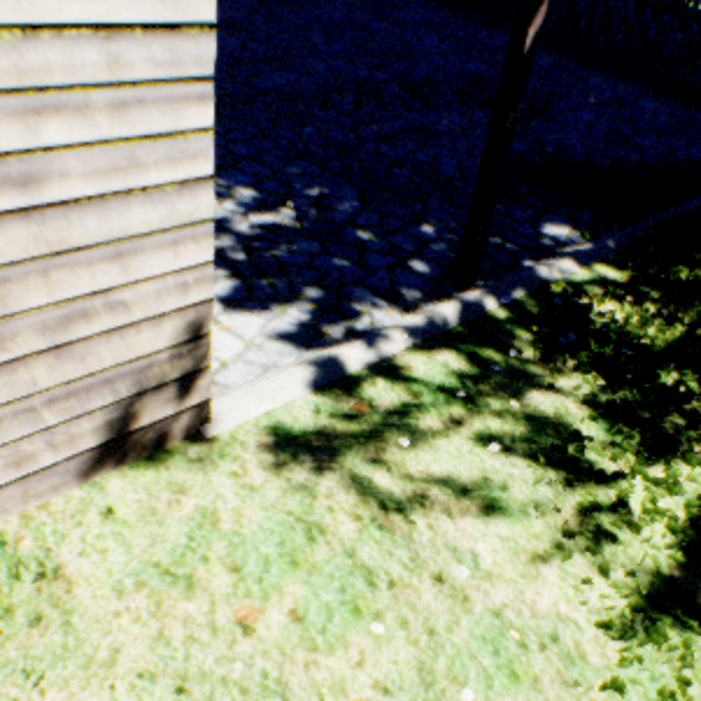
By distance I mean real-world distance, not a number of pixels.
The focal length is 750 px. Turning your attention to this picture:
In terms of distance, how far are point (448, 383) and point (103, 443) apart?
2.59 m

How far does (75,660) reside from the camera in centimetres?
346

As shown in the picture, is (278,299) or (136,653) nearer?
(136,653)

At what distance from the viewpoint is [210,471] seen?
4.65m

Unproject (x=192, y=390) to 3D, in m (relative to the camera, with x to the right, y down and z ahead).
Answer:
(-0.94, 0.27, 4.73)

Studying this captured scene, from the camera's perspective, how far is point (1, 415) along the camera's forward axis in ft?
12.7

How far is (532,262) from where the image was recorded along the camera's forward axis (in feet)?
26.2

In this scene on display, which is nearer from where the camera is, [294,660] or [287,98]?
[294,660]

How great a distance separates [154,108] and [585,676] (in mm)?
3486

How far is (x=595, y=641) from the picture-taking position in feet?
12.6

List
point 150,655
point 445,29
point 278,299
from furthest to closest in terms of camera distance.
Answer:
1. point 445,29
2. point 278,299
3. point 150,655

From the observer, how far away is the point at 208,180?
4129 mm

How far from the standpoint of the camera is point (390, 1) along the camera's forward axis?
18710 millimetres

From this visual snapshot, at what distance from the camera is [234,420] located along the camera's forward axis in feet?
16.6

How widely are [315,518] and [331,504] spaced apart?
0.53 ft

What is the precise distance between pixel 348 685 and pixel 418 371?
2897 millimetres

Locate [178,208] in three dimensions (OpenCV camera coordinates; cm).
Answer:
(-84, -67, 407)

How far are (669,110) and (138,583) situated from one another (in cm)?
1469

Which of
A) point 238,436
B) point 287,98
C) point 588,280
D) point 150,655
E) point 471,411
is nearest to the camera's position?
point 150,655

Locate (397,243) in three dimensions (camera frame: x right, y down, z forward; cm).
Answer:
(51, -103, 783)

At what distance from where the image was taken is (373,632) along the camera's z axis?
3747 millimetres

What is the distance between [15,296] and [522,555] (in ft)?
9.83

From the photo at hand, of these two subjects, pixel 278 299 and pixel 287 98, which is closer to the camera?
pixel 278 299
